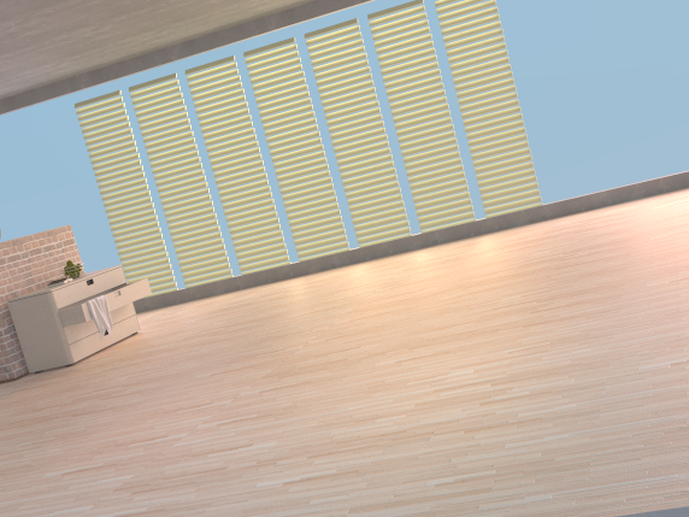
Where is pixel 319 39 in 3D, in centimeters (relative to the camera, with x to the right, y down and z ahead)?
(-23, -205, 1021)

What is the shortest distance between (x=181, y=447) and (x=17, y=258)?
15.2ft

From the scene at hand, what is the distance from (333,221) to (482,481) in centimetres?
741

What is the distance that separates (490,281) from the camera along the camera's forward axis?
701cm

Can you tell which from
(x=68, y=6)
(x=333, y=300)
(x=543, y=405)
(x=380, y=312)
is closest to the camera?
(x=543, y=405)

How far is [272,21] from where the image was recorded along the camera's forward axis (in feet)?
33.7

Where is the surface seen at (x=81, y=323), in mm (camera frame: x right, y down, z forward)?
(-2095, 521, 8536)

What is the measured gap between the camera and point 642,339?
437 centimetres

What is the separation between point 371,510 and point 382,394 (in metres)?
1.47

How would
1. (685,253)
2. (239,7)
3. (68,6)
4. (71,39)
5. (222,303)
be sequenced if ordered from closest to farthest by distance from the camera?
(685,253), (68,6), (71,39), (239,7), (222,303)

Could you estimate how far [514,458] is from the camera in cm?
327

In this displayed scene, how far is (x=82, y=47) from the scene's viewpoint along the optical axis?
9297 millimetres

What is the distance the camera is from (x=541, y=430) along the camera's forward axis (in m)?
3.49

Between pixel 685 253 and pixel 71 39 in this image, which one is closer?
pixel 685 253

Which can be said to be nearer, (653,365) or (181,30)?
(653,365)

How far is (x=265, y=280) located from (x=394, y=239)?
4.58 feet

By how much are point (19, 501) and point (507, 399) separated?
205 cm

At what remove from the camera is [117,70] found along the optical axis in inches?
425

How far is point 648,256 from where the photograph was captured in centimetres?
638

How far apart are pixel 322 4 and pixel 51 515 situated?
6980 mm

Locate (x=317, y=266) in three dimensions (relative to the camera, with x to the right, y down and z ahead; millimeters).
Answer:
(-266, 87, 10551)

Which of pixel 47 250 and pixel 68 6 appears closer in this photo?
pixel 68 6

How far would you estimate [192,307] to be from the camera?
1030 cm
